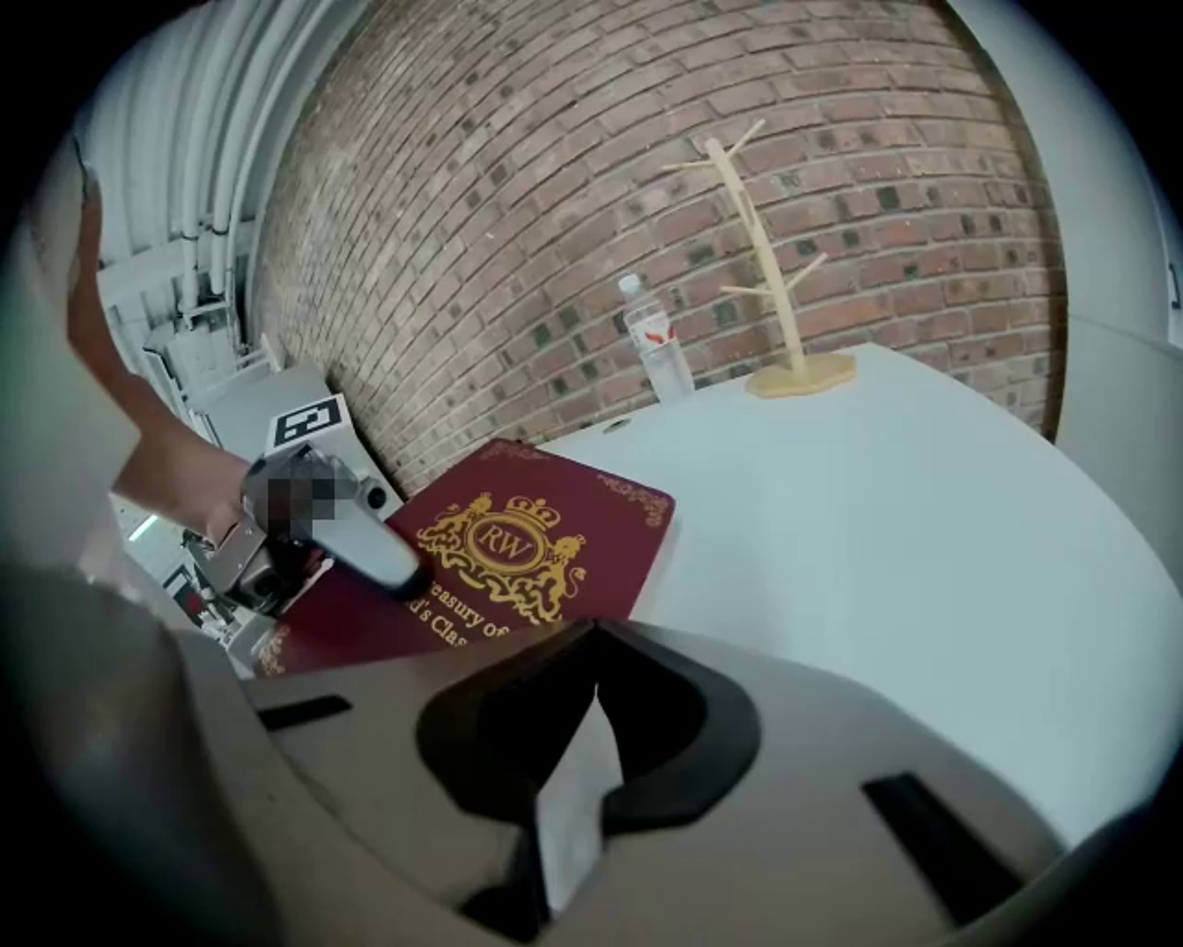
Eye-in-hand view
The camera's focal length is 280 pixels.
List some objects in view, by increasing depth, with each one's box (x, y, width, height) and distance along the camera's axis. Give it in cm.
- wooden rack stand: [664, 120, 192, 278], 31.3 cm
- clear plastic bottle: [617, 274, 78, 129], 39.8 cm

